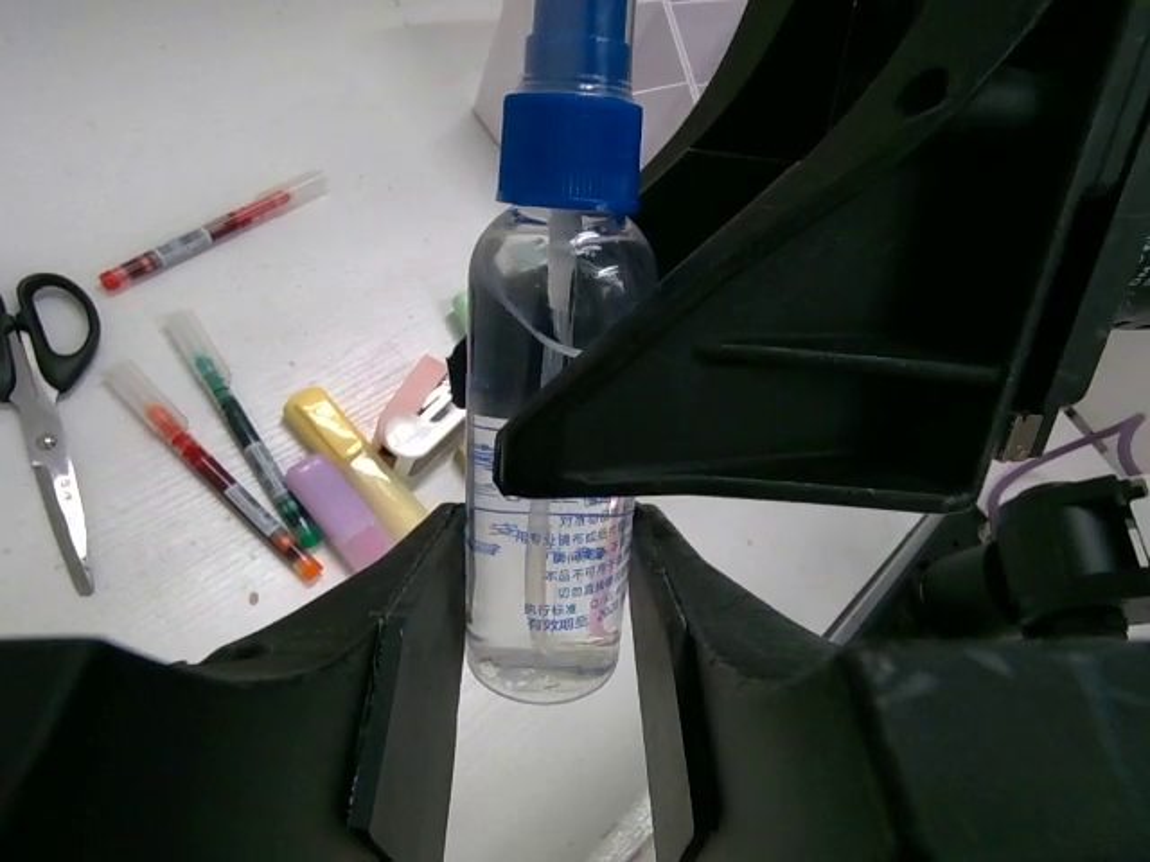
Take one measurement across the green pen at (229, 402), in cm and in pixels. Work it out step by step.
Physical size ≈ 14.0 cm
Opposite edges: (174, 313), (317, 545)
Size in the image = √((317 - 174)² + (545 - 313)²) = 273 px
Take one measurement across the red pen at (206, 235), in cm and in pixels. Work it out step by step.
Physical size ≈ 14.2 cm
Opposite edges: (105, 286), (324, 178)
Size in the image = √((324 - 105)² + (286 - 178)²) = 244 px
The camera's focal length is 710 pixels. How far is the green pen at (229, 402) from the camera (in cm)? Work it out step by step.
Distance from the camera = focal length × physical size / size in the image = 710 × 14.0 / 273 = 36.4 cm
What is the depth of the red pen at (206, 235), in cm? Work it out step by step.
Distance from the camera = focal length × physical size / size in the image = 710 × 14.2 / 244 = 41.3 cm
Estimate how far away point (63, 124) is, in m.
0.380
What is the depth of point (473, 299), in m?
0.116
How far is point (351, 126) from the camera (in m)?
0.460
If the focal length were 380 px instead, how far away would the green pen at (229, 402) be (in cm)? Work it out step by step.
Distance from the camera = focal length × physical size / size in the image = 380 × 14.0 / 273 = 19.5 cm
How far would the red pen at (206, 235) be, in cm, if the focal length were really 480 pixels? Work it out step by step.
Distance from the camera = focal length × physical size / size in the image = 480 × 14.2 / 244 = 27.9 cm
